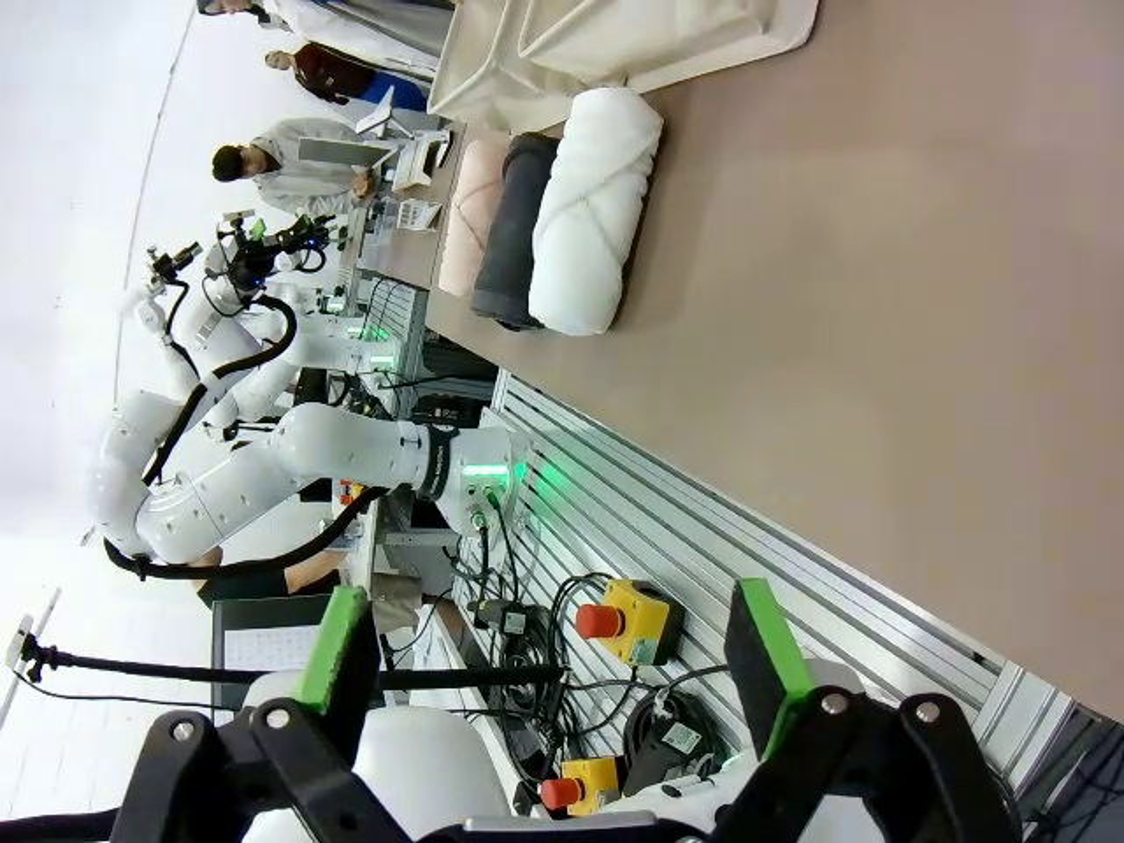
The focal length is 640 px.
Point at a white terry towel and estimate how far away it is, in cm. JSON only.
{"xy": [603, 165], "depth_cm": 49.7}
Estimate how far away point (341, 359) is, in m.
2.115
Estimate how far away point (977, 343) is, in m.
0.262
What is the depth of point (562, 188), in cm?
51.4
